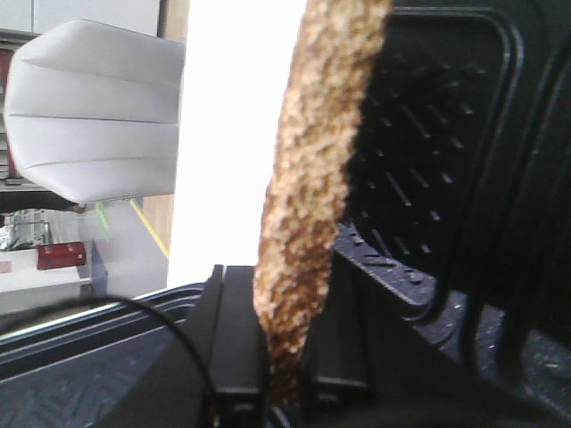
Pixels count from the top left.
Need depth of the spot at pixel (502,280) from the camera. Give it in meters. I'd say 0.134 meters.
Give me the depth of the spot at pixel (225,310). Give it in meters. About 0.091 meters from the camera.
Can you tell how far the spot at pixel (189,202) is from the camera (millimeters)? Around 504 millimeters.
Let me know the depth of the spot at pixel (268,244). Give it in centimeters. Around 8.4 centimeters.
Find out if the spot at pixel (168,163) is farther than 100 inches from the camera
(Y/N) N
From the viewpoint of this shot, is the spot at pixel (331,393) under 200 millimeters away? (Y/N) Y
